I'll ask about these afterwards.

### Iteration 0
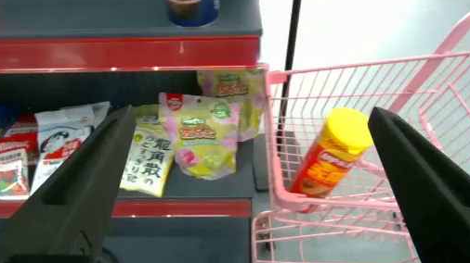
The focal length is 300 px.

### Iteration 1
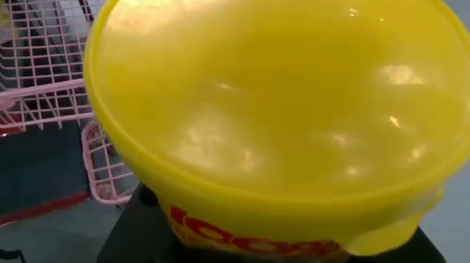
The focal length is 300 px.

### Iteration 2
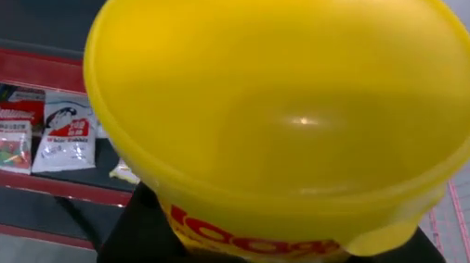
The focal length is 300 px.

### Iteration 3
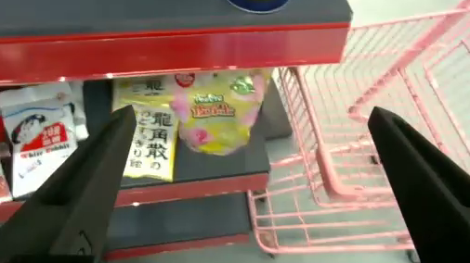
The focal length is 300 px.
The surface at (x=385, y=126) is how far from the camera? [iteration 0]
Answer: About 11.8 cm
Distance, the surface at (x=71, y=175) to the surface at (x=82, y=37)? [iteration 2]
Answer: About 45.2 cm
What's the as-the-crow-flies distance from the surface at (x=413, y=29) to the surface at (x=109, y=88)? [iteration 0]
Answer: About 221.3 cm
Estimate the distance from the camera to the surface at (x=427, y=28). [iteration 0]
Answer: About 222.0 cm
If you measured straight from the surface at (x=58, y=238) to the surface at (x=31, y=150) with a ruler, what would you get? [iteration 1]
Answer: About 28.4 cm
